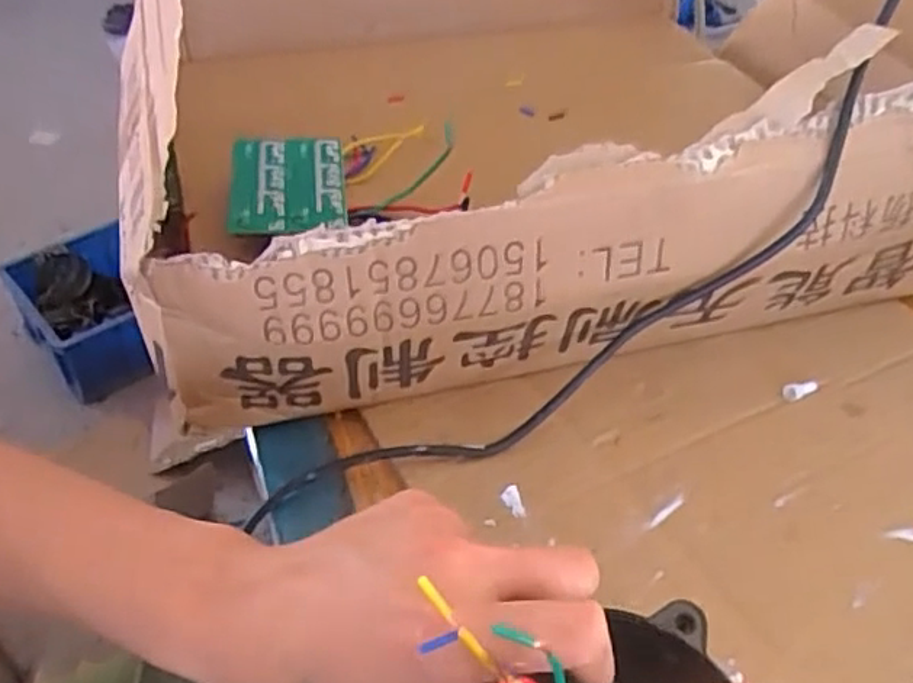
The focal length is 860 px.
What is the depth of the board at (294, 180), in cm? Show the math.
Endpoints: (229, 186), (345, 186)
Actual size ≈ 6.6 cm
Size in the image = 345 - 229 = 116 px
Depth = focal length * actual size / size in the image = 860 * 6.6 / 116 = 48.9 cm
